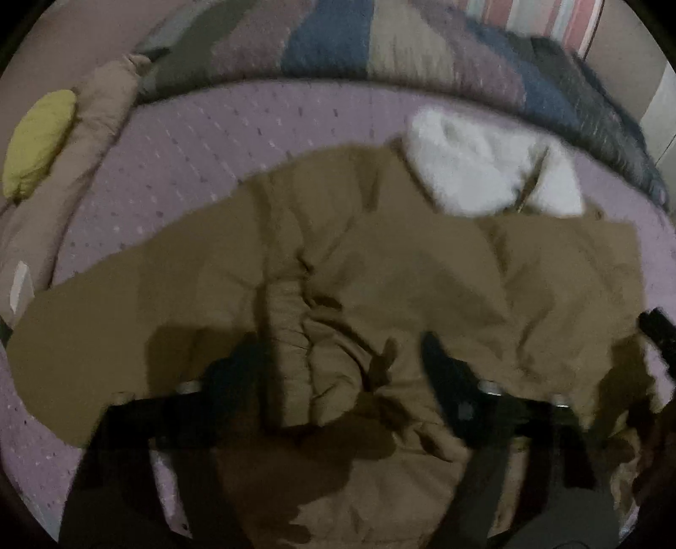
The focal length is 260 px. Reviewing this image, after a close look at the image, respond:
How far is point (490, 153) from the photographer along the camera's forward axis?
0.920 feet

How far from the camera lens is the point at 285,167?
0.777ft

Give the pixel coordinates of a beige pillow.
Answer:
(88,126)

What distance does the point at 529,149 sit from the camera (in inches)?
10.54

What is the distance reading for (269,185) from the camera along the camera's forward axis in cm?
22.6

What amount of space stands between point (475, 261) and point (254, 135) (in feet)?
1.072

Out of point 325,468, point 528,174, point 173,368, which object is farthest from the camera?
point 528,174

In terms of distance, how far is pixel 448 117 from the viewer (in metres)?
0.264

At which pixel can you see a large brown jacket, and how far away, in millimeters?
[422, 270], 154 millimeters

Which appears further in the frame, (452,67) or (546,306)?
(452,67)

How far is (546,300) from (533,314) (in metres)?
0.016

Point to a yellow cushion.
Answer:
(38, 139)

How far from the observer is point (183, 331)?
0.180 meters

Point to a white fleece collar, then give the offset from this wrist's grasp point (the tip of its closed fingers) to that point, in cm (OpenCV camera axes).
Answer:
(477, 178), offset (13.8, -12.7, 9.2)

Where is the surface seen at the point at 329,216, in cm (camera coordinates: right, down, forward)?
(-0.8, -4.5, 21.6)

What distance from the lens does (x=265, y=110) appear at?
0.347 m

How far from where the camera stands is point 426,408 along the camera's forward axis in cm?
13.5

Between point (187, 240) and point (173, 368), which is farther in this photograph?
point (187, 240)

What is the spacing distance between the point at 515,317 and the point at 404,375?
0.082m

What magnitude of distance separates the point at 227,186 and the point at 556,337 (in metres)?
0.354

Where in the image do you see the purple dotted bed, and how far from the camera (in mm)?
[220,139], 323 mm

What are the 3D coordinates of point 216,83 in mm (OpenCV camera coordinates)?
(-244, -377, 385)
